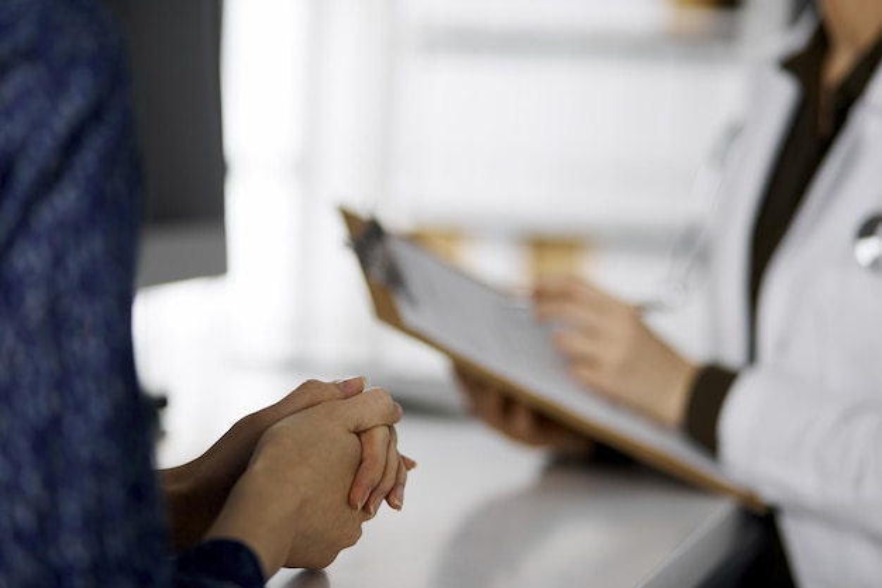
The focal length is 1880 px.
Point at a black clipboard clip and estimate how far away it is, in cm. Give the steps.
Location: (378, 258)
Edge pixels: (362, 229), (412, 301)
Span in the image = sqrt((412 - 362)^2 + (301 - 229)^2) = 88 px
True span: about 5.1 cm
Depth = focal length * true span / span in the image = 1880 * 5.1 / 88 = 109.0 cm
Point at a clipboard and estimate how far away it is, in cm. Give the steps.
Location: (514, 353)
Edge pixels: (341, 209), (764, 509)
Span in the image = sqrt((764 - 341)^2 + (509 - 209)^2) = 519 px
True span: about 32.2 cm
Depth = focal length * true span / span in the image = 1880 * 32.2 / 519 = 116.6 cm
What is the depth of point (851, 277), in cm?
117.2
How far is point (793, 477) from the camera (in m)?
1.15
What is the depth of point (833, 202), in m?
1.22
